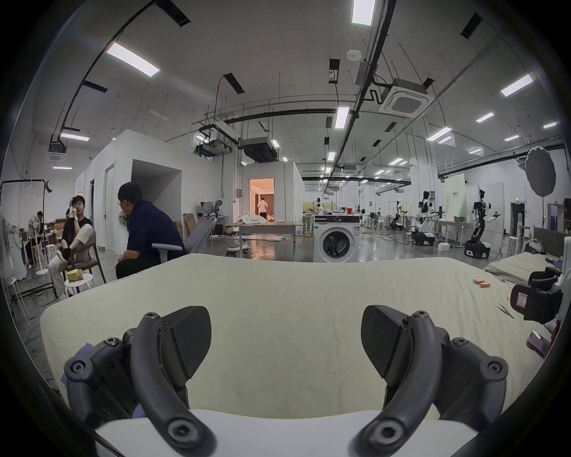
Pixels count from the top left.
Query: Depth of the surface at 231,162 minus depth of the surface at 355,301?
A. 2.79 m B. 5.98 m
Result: B
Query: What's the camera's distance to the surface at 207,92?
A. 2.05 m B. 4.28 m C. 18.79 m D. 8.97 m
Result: B
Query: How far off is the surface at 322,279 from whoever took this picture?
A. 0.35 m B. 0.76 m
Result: B
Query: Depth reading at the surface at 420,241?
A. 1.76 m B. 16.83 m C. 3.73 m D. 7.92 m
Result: C
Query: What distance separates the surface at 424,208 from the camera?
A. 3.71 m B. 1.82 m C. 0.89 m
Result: A
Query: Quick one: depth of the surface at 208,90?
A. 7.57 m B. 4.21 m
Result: B
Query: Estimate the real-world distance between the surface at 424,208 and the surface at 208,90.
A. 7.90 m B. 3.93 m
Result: A
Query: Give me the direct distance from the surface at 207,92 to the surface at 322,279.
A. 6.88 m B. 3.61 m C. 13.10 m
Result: A
